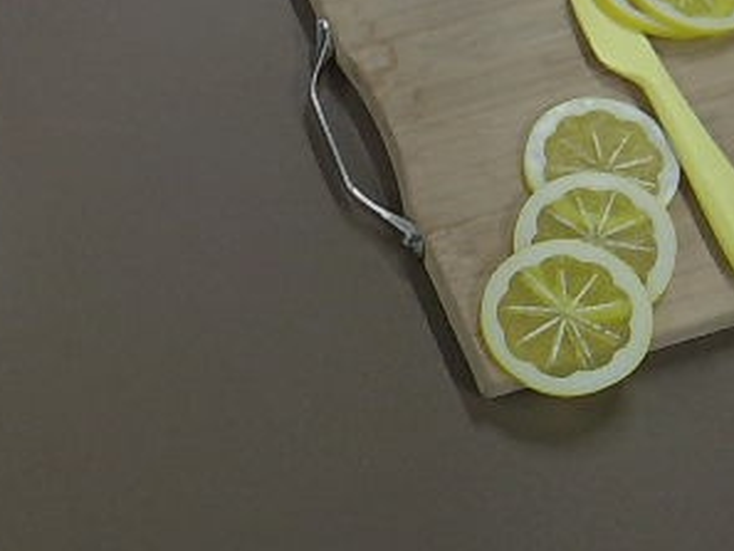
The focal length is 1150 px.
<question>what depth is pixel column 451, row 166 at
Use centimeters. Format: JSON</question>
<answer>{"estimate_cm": 45.5}</answer>
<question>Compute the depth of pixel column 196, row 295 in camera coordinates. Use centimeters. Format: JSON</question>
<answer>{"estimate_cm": 44.4}</answer>
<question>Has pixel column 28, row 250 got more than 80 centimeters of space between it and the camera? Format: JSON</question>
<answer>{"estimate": false}</answer>
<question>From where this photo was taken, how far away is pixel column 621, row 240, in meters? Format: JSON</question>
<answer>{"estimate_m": 0.437}</answer>
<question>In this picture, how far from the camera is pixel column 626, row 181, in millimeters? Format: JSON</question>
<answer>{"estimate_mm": 445}</answer>
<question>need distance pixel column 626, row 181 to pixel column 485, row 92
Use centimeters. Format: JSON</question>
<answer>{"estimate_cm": 6.6}</answer>
